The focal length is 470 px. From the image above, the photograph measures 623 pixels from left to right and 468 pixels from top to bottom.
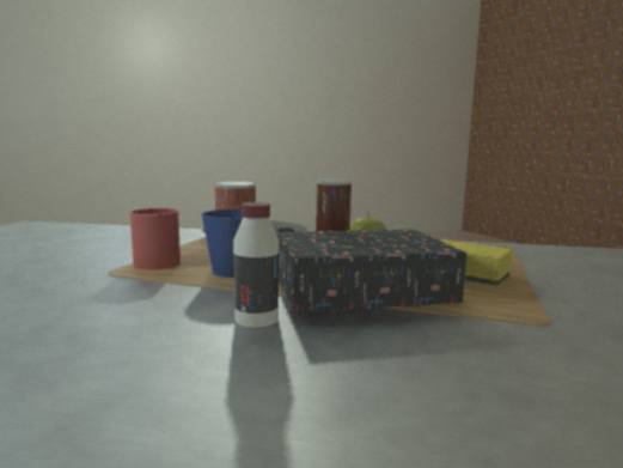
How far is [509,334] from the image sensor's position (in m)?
0.485

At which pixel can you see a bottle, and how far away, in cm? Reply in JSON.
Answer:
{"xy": [256, 267], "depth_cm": 48.1}

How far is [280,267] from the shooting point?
2.070 ft

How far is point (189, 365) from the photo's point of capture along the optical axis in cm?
40.7

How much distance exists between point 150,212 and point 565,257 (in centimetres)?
71.2

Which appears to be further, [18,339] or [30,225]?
[30,225]

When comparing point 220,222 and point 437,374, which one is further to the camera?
point 220,222

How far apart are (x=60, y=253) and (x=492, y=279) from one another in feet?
2.274

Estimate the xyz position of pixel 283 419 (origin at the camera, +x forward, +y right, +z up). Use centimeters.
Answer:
(33.0, -2.0, -13.1)

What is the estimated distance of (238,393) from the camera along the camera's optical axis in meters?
0.364

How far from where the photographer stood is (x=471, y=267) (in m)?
0.662

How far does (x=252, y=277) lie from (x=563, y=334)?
0.330 metres

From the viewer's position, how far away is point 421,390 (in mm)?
371

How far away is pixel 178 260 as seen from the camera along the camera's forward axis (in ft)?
2.374

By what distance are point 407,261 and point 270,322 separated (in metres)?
0.173

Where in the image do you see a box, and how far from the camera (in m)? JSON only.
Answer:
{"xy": [368, 269], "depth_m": 0.538}

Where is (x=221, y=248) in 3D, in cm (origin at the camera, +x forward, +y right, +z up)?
(64.9, -12.4, -2.0)

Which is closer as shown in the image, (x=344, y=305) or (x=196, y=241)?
(x=344, y=305)

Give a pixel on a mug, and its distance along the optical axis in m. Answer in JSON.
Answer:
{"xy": [154, 238], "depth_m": 0.687}

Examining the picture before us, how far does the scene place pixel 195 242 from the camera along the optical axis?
88.9 centimetres
